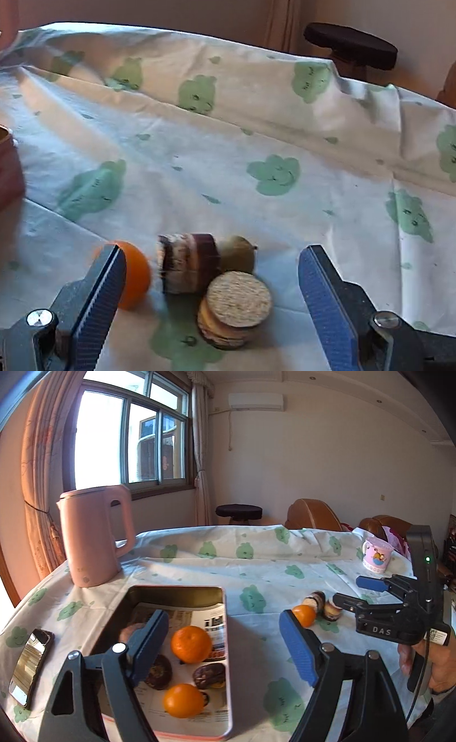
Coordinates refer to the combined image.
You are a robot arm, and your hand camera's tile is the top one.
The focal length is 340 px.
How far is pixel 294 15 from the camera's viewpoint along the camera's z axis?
2.102 m

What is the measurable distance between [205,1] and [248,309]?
1837 mm

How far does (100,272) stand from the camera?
0.320ft

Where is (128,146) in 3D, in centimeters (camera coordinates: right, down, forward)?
(-8.6, -3.3, 28.3)

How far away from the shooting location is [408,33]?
191.8cm

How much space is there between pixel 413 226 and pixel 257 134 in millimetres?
173

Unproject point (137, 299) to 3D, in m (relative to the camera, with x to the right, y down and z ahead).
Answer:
(-0.046, 0.059, 0.164)

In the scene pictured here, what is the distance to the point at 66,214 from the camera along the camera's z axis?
0.710 ft

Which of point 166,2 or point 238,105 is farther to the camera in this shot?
point 166,2

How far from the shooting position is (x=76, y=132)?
29.3 centimetres

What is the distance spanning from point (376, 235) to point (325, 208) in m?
0.046

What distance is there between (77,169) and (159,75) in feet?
0.539

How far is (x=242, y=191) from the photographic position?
0.265 meters

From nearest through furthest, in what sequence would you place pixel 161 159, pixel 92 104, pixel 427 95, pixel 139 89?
pixel 161 159, pixel 92 104, pixel 139 89, pixel 427 95

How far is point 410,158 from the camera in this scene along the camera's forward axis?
0.307m

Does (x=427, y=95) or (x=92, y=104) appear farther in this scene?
(x=427, y=95)

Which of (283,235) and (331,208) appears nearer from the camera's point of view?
(283,235)

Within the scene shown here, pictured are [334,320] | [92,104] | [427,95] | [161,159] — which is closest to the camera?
[334,320]

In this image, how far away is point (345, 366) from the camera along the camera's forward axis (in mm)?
72

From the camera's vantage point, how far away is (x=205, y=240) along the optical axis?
17.9cm

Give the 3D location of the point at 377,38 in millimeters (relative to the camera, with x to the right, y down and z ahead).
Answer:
(1016, -962, 1968)

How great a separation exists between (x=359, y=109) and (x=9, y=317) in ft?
1.122

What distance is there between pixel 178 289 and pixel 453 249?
224mm
